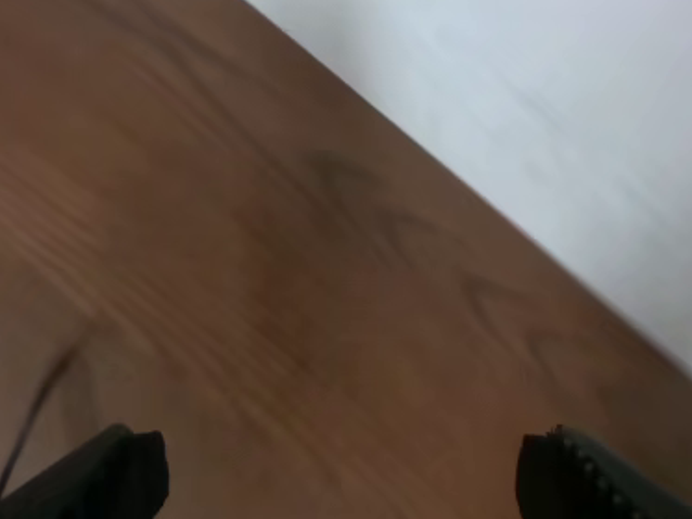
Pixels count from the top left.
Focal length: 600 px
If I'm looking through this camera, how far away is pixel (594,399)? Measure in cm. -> It's 66.5 cm away.
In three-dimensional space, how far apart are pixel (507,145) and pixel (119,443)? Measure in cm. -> ~57.3 cm
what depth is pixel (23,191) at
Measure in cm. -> Somewhere near 48.7 cm.
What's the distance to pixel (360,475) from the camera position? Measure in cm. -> The camera is 53.4 cm from pixel (360,475).
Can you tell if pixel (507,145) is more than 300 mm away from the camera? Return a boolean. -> true
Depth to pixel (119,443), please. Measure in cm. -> Pixel (119,443) sits about 8.7 cm away.
